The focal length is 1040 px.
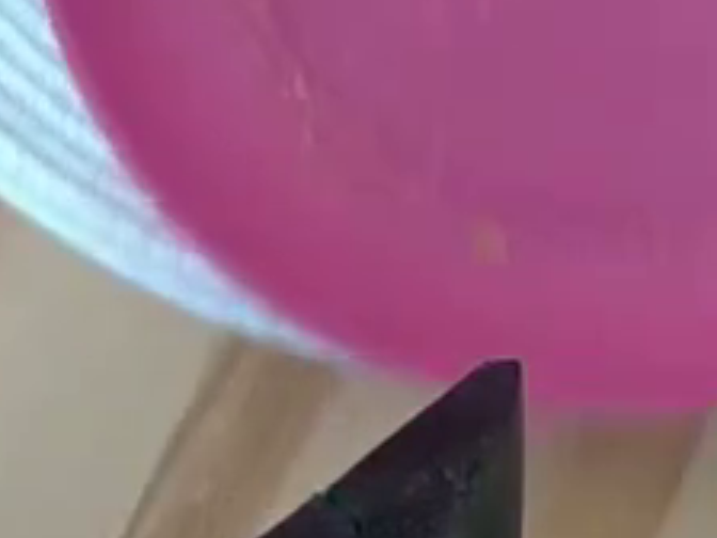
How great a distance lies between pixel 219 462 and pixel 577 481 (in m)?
0.065

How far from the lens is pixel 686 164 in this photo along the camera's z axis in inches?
6.82

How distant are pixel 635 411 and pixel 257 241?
0.066 m

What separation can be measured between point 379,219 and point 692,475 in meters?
0.071

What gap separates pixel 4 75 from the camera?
211 mm

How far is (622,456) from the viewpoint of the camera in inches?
7.10

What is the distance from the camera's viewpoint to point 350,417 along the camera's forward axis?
0.633 feet

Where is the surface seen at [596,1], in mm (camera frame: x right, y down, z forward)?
(43, -48, 180)

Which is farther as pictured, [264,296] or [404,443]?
[264,296]

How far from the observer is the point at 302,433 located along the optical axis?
7.68 inches

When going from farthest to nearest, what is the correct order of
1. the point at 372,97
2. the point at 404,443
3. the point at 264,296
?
the point at 372,97 → the point at 264,296 → the point at 404,443

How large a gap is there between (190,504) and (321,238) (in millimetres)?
58

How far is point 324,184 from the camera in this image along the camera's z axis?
0.184 meters

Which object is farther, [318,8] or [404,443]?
[318,8]

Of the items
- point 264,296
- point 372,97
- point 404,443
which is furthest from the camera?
point 372,97

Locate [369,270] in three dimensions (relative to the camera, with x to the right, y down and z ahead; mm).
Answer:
(3, 0, 174)

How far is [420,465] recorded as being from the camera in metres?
0.081

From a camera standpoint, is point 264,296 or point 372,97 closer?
point 264,296

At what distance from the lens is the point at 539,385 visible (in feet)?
0.517

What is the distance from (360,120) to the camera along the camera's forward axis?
188 mm

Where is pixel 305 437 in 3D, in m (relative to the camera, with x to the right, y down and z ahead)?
(-0.008, 0.030, 0.195)

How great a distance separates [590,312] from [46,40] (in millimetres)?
116

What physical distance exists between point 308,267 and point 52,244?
2.40 inches
